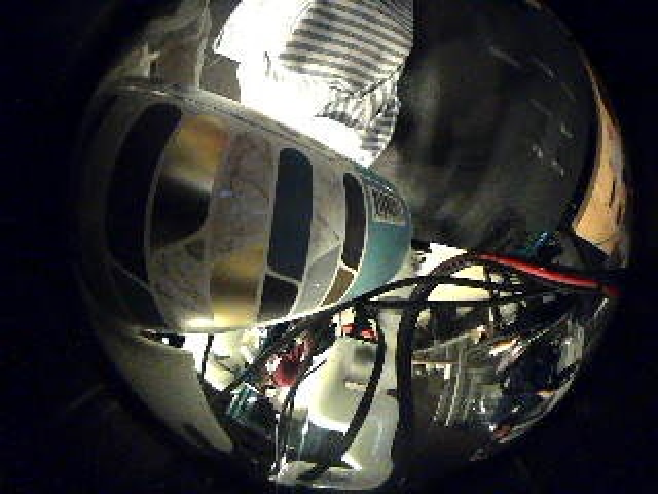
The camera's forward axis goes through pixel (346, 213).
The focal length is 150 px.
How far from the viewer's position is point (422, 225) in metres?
0.252

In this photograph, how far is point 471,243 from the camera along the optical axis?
9.35 inches

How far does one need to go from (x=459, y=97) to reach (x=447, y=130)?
4.7 cm

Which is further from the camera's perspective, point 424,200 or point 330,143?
point 424,200

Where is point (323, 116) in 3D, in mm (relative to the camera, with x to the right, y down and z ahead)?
(-30, -108, 164)

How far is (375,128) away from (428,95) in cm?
8.7

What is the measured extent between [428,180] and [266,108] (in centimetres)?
27.1

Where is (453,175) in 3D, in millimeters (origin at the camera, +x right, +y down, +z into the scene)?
(148, -46, 192)

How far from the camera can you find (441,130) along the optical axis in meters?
0.168

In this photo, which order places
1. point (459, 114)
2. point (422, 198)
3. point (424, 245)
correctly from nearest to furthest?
point (459, 114), point (422, 198), point (424, 245)

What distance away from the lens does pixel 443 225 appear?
0.239 metres

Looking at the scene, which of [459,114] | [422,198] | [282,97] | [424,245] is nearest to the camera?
[459,114]

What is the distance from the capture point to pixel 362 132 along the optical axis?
157 millimetres

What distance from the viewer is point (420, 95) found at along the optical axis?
153 millimetres

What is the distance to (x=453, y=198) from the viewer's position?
0.209 metres

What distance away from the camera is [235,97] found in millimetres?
215

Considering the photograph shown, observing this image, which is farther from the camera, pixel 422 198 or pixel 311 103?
pixel 422 198

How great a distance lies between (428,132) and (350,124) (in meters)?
0.103

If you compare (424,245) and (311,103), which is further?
(424,245)

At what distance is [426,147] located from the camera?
0.186 metres

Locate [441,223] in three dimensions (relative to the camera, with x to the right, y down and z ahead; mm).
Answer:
(155, 25, 238)

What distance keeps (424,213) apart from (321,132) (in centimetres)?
19.7

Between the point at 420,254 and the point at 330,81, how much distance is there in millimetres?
444
